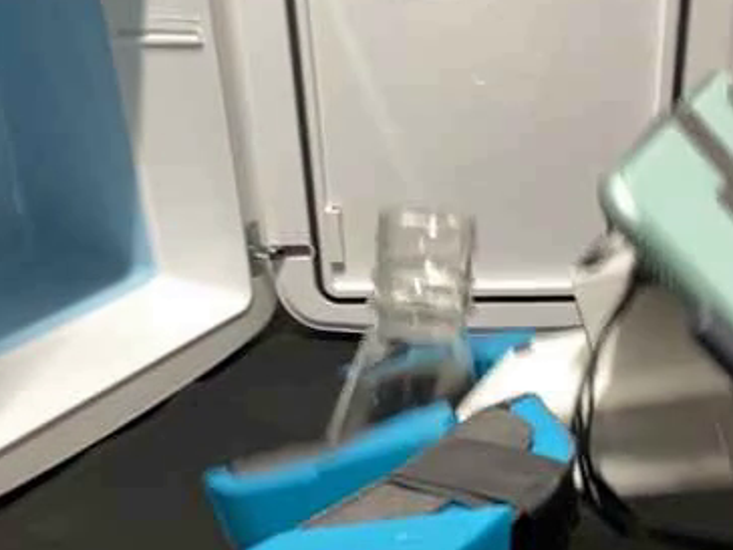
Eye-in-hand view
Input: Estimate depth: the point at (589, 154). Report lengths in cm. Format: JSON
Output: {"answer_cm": 50.1}
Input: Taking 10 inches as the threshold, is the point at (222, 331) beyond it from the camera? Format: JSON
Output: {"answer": true}
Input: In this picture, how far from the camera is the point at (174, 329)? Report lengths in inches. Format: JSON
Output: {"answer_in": 21.3}
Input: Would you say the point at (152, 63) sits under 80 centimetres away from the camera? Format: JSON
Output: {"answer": true}
